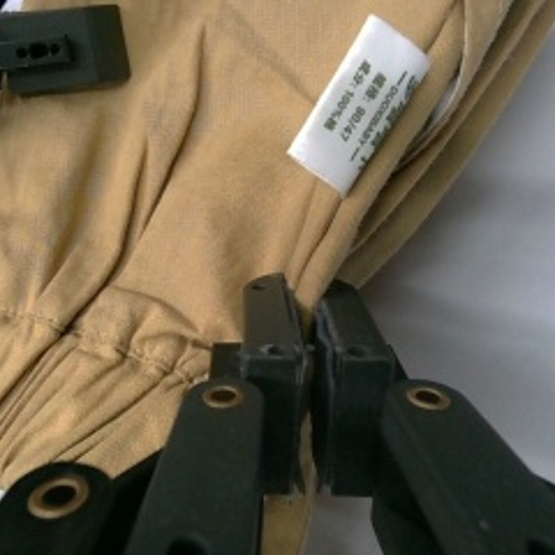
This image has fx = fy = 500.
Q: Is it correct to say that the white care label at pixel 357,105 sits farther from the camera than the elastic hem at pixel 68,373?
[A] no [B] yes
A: A
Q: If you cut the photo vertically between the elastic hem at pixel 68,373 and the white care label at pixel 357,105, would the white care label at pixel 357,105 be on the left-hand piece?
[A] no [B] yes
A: A
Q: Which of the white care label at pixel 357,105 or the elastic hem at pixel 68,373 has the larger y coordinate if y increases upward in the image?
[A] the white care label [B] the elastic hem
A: A
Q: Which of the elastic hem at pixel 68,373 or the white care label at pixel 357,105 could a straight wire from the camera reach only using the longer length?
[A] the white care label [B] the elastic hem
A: B
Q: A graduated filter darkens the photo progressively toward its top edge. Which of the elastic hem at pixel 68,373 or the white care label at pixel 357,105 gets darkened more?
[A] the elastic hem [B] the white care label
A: B
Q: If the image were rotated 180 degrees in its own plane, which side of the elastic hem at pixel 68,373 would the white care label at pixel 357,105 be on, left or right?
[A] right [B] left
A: B
